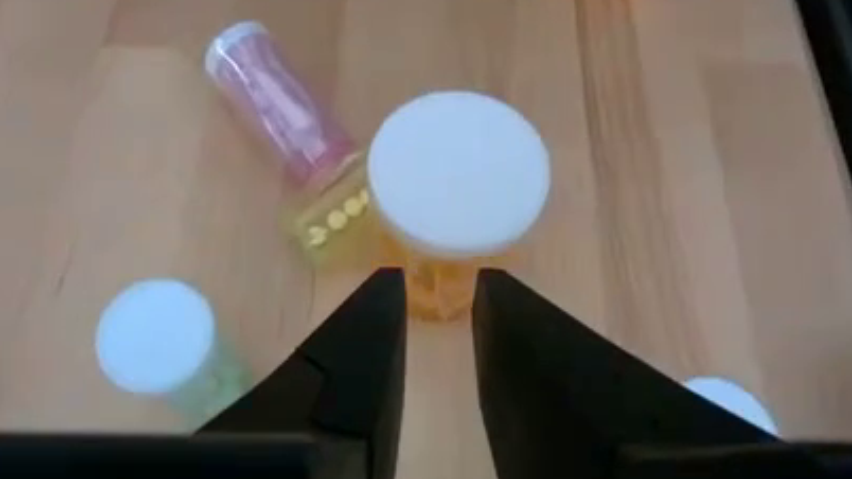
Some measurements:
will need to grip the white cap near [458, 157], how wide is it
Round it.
Probably around 0.04 m.
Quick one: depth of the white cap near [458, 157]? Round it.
It's roughly 0.17 m from the lens.
